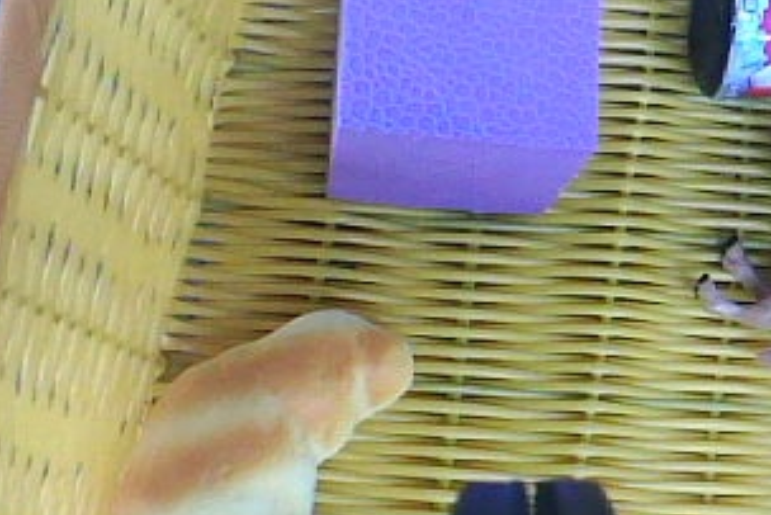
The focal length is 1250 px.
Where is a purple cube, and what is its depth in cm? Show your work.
Position in the image: (467, 69)
Edge pixels: (340, 44), (596, 64)
Size in pixels = sqrt((596 - 340)^2 + (64 - 44)^2) = 257 px
Real size ≈ 5.9 cm
Distance = focal length * real size / size in pixels = 1250 * 5.9 / 257 = 28.7 cm
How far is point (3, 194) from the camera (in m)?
0.263
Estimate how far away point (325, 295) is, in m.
0.325
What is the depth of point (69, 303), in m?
0.281
